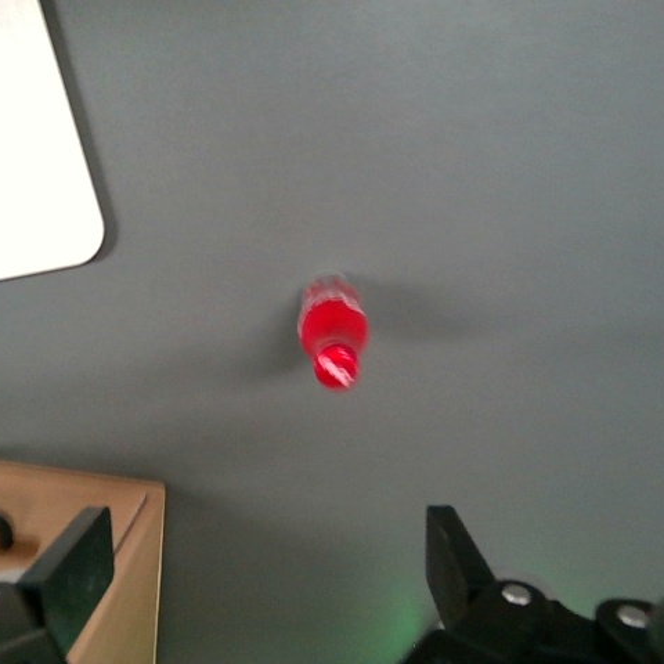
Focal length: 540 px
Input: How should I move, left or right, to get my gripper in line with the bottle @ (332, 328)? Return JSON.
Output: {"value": "right"}
